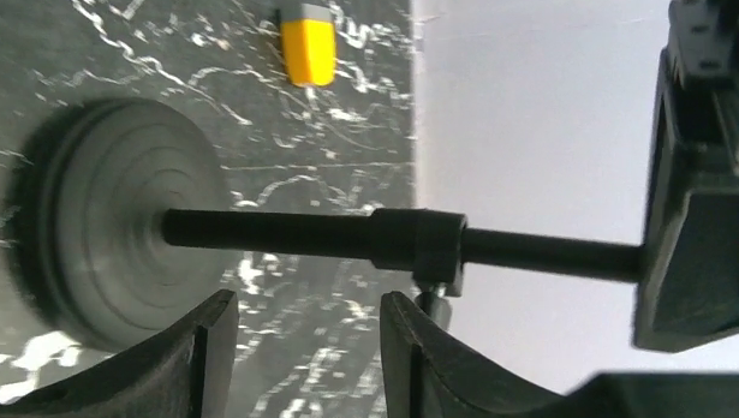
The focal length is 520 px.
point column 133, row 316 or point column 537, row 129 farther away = point column 537, row 129
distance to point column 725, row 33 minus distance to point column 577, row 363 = -0.53 metres
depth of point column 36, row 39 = 0.19 metres
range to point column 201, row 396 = 0.10 metres
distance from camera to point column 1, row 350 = 0.17 metres
